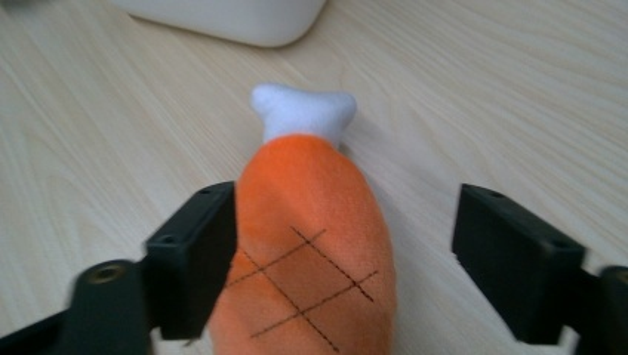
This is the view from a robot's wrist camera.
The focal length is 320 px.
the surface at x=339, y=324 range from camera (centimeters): 11.3
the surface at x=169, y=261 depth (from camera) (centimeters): 6.5
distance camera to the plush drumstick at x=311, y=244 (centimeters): 12.2
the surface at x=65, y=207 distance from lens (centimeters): 18.5
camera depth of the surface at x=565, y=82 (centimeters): 20.0
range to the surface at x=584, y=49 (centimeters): 20.9
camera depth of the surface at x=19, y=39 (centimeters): 24.3
